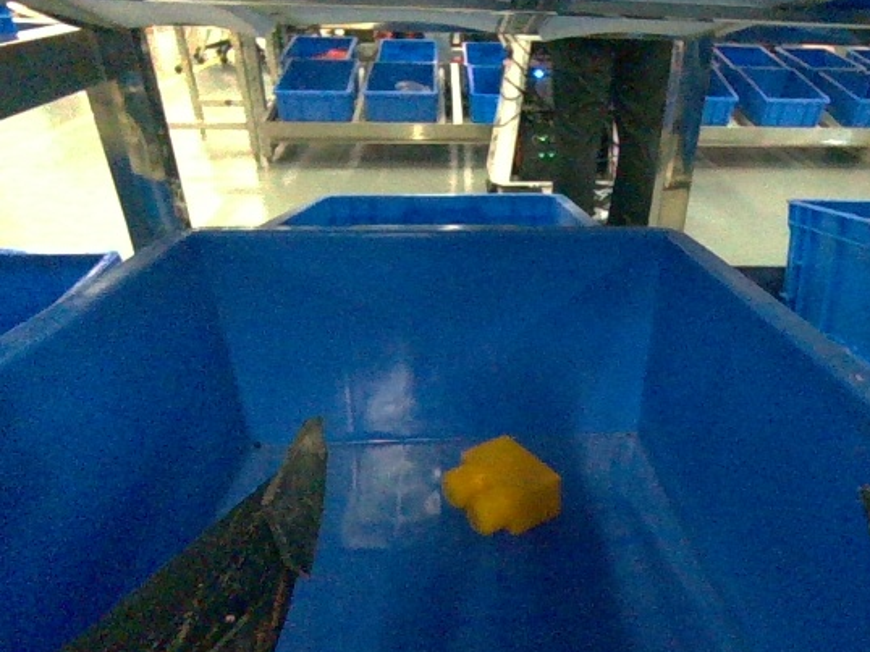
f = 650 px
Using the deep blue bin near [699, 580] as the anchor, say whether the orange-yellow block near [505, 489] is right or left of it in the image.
left
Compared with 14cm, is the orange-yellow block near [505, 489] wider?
No
